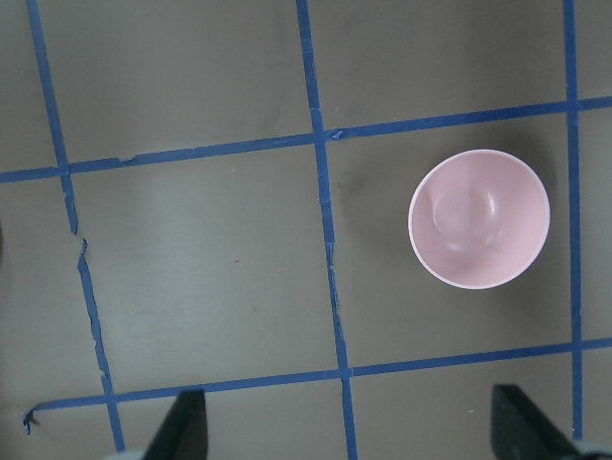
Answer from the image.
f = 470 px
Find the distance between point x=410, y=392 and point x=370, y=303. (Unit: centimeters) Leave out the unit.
10.4

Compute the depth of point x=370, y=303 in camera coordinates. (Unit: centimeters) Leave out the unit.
46.5

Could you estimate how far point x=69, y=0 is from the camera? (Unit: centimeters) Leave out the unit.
41.7

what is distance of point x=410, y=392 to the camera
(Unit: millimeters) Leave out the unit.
480

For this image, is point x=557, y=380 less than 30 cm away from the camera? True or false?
False.

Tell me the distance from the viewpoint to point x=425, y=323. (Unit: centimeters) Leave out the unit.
46.8

